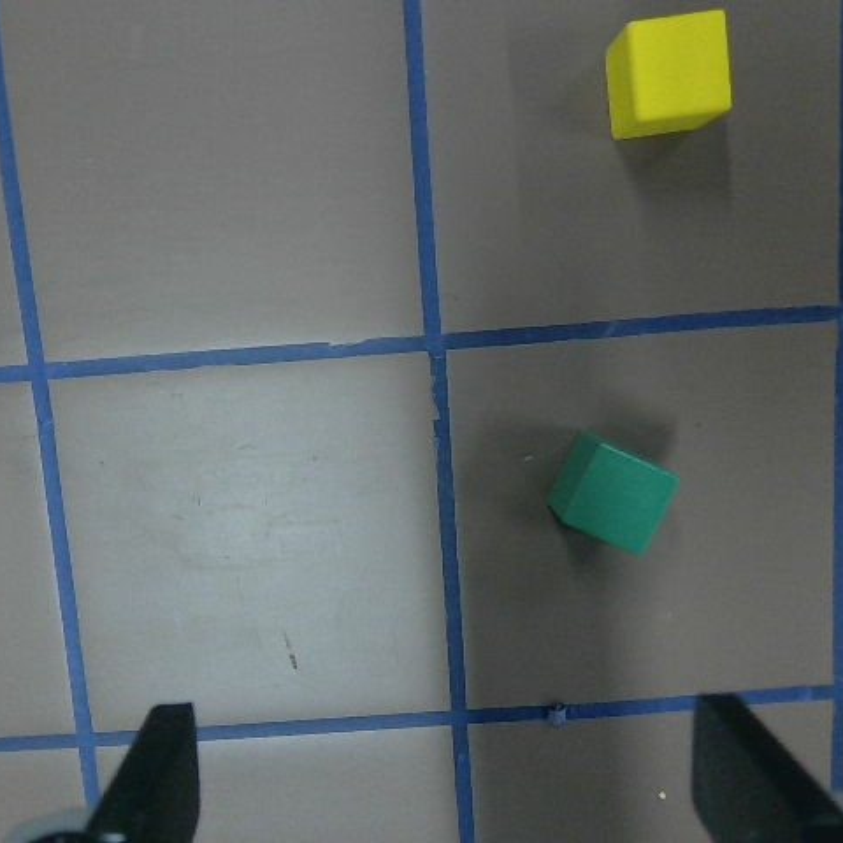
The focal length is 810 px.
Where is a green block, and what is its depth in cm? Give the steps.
Pixel: (610, 492)
Opposite edges: (562, 471), (660, 518)
Size in pixels = √((660 − 562)² + (518 − 471)²) = 109 px
Actual size ≈ 5.9 cm
Distance from the camera = focal length × actual size ÷ size in pixels = 810 × 5.9 ÷ 109 = 43.8 cm
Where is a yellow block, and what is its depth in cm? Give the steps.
Pixel: (664, 62)
Opposite edges: (608, 80), (727, 68)
Size in pixels = √((727 − 608)² + (80 − 68)²) = 120 px
Actual size ≈ 6.1 cm
Distance from the camera = focal length × actual size ÷ size in pixels = 810 × 6.1 ÷ 120 = 41.2 cm
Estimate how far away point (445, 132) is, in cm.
46.8
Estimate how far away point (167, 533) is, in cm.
50.7
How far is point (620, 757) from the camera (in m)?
0.525
